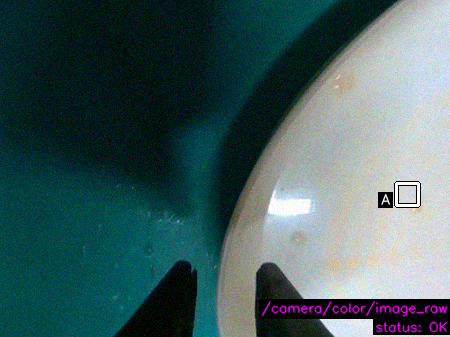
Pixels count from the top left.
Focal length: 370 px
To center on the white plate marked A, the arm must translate right.
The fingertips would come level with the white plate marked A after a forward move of 2 cm.
